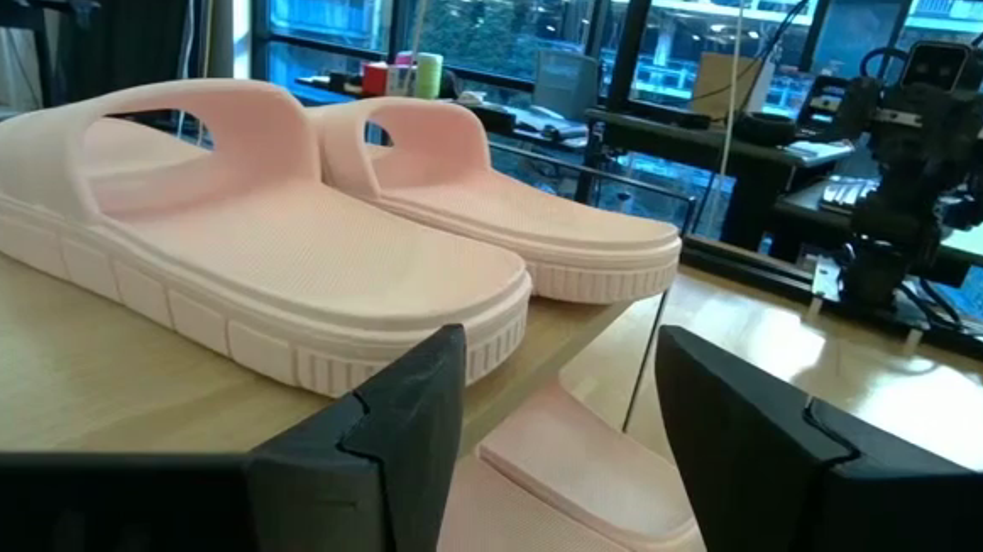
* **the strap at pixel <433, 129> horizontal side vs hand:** left
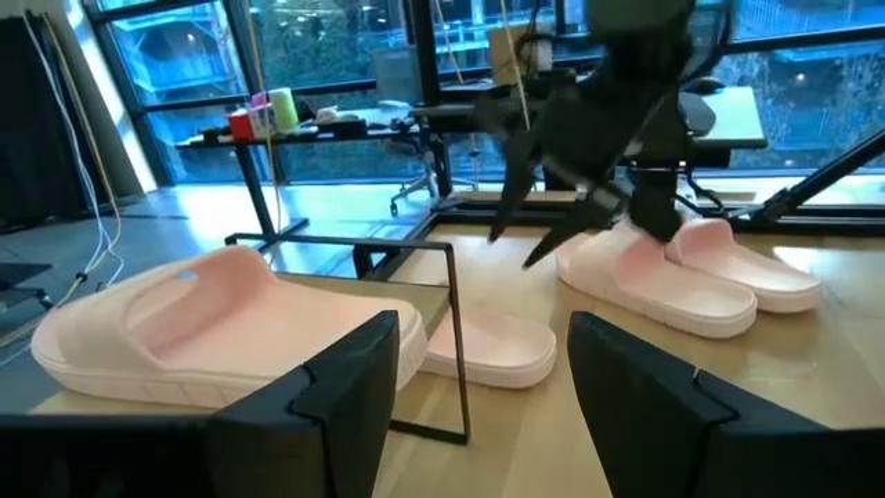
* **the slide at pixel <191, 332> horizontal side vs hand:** left
